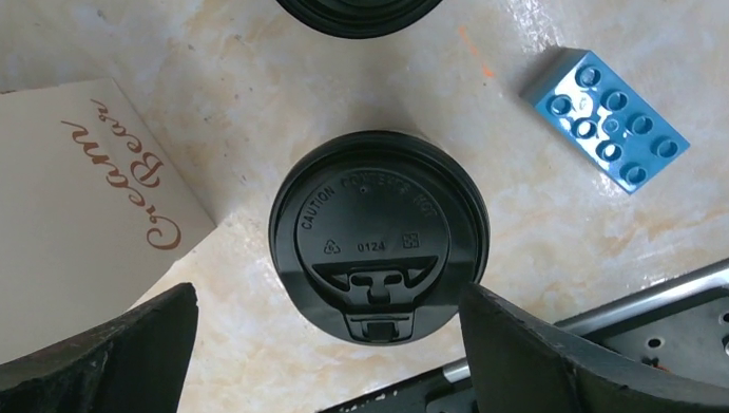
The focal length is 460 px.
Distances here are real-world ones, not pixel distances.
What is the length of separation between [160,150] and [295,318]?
0.144 meters

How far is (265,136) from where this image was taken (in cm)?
27.4

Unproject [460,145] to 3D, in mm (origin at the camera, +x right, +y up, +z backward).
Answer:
(54, 34, -262)

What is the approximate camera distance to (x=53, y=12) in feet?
0.864

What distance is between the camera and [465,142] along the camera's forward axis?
0.261 meters

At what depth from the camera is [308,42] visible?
252mm

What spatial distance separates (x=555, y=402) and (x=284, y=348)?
270 millimetres

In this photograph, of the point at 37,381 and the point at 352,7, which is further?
the point at 352,7

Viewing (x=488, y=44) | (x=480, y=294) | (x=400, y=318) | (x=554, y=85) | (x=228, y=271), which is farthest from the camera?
(x=228, y=271)

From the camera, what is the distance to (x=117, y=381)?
8.9cm

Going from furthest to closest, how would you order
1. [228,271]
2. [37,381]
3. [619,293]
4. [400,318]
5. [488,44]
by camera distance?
[228,271]
[619,293]
[488,44]
[400,318]
[37,381]

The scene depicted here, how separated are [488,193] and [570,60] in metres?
0.082

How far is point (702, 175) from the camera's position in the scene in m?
0.251

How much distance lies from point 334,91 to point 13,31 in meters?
0.203

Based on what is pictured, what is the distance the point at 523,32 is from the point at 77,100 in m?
0.235

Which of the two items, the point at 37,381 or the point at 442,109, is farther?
the point at 442,109

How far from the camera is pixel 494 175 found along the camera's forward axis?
0.870ft

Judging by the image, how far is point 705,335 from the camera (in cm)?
27.4

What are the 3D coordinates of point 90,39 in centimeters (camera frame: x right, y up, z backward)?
(-16.4, 10.0, -26.7)

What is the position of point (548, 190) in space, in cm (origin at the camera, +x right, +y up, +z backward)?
(10.4, 0.9, -26.4)

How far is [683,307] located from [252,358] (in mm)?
284

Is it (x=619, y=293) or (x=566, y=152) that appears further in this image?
(x=619, y=293)

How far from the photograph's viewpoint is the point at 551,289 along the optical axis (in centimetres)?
28.5
